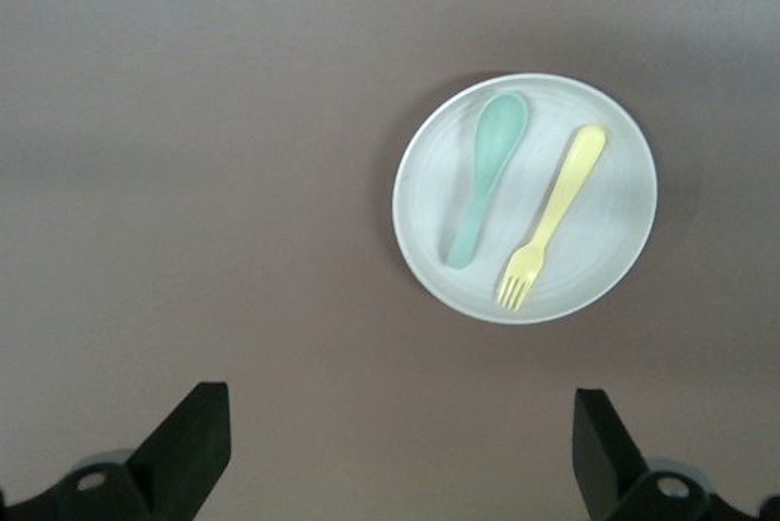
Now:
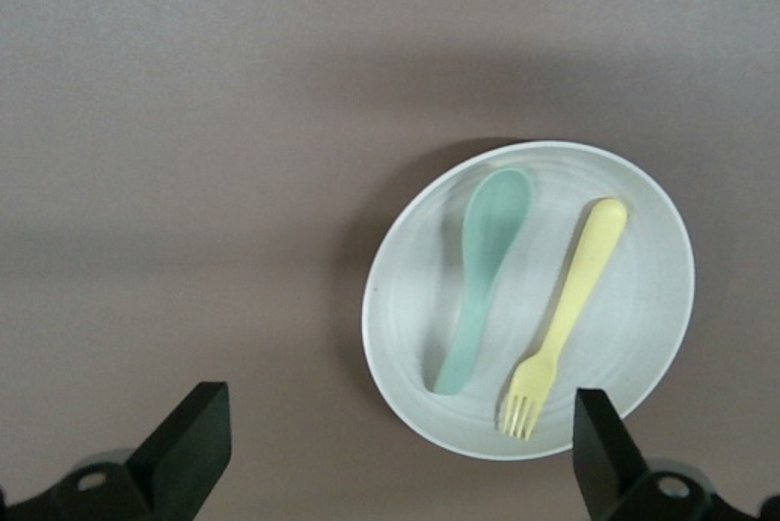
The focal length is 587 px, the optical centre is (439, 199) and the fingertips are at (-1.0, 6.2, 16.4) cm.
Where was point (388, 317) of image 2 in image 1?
[414, 202]
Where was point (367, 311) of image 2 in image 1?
[397, 194]
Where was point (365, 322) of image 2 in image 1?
[396, 204]
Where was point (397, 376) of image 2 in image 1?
[419, 250]
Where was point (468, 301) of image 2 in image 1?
[473, 196]
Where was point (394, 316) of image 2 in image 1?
[419, 202]
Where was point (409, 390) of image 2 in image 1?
[428, 261]
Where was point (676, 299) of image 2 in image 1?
[643, 212]
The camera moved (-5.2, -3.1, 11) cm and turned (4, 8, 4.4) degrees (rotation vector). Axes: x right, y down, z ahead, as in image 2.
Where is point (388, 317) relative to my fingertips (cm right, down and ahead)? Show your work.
Same point in image 1: (414, 202)
Lens distortion: small
With the camera's turn undone = (414, 202) rotated by (-4, -8, -4.4) degrees = (333, 249)
Disparity in y = 249 - 317 = -68 px
Pixels from centre = 249 - 199 = 50 px
Depth = (focal length × move down - pixels from centre × move ahead) / disparity = (587 × (-3.1) - 50 × 11) / (-68) = (-1819.7 - 550) / (-68) = -2369.7 / (-68) = 34.8 cm
Right of the camera = (x - centre x) × depth / focal length = (388 - 439) × 34.8 / 587 = -3.0 cm
Down from the camera = (y - centre y) × depth / focal length = (317 - 199) × 34.8 / 587 = 7.0 cm
Offset = (right, down, depth) - fingertips = (-3.0, 7.0, 34.8) - (-1.0, 6.2, 16.4) = (-2.0, 0.8, 18.4) cm
Would the fingertips close on that exact spot? no
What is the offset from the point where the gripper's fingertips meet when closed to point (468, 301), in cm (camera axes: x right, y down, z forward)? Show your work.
Same point in image 1: (473, 196)
Lens distortion: small
With the camera's turn undone = (473, 196) rotated by (-4, -8, -4.4) degrees = (392, 238)
Disparity in x = 392 - 468 = -76 px
Pixels from centre = 392 - 439 = -47 px
Depth = (focal length × move right - pixels from centre × move ahead) / disparity = (587 × (-5.2) - (-47) × 11) / (-76) = (-3052.4 - (-517)) / (-76) = -2535.4 / (-76) = 33.4 cm
Right of the camera = (x - centre x) × depth / focal length = (468 - 439) × 33.4 / 587 = 1.7 cm
Down from the camera = (y - centre y) × depth / focal length = (301 - 199) × 33.4 / 587 = 5.8 cm
Offset = (right, down, depth) - fingertips = (1.7, 5.8, 33.4) - (-1.0, 6.2, 16.4) = (2.7, -0.4, 17.0) cm
Would the fingertips close on that exact spot? no
